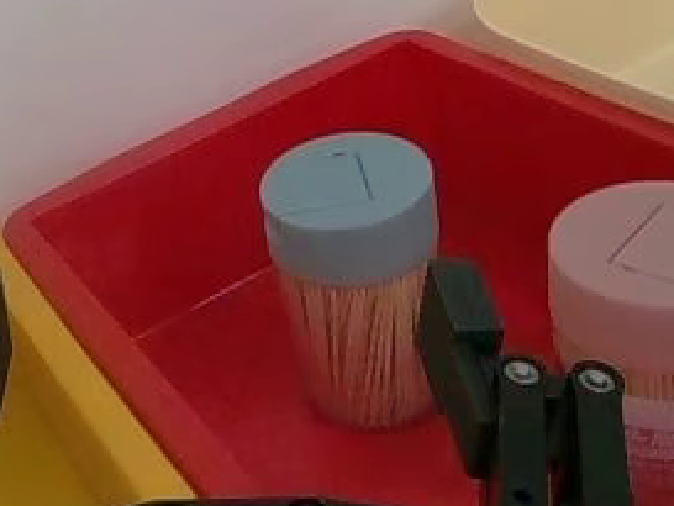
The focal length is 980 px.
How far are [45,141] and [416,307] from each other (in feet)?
0.486

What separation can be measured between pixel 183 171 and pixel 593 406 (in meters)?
0.234

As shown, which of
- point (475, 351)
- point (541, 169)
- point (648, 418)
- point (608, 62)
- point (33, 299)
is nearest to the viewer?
point (475, 351)

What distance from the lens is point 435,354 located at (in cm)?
16.7

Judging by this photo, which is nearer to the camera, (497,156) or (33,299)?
(33,299)

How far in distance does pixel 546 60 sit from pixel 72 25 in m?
0.174

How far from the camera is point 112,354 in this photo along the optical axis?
26.3 cm

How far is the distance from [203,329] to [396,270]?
114mm

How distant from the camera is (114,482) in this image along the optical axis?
24.3cm

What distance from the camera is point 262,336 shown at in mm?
369

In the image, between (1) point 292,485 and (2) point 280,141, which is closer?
(1) point 292,485

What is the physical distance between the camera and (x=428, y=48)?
394mm

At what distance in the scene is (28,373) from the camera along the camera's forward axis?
1.009 ft

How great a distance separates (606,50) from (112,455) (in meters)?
0.324

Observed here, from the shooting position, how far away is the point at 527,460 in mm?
143

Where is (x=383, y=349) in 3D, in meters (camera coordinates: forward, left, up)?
(0.305, -0.013, -0.029)

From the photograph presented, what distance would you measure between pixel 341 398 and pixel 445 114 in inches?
5.30

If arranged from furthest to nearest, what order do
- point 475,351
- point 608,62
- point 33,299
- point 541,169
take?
1. point 608,62
2. point 541,169
3. point 33,299
4. point 475,351

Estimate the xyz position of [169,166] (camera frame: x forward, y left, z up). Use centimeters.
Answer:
(35.3, 6.2, 3.2)

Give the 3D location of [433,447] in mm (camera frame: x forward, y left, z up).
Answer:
(319, -29, -61)

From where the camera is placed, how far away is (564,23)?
443mm

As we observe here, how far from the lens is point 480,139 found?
0.385 meters

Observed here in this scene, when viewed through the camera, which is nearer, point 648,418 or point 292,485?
point 648,418
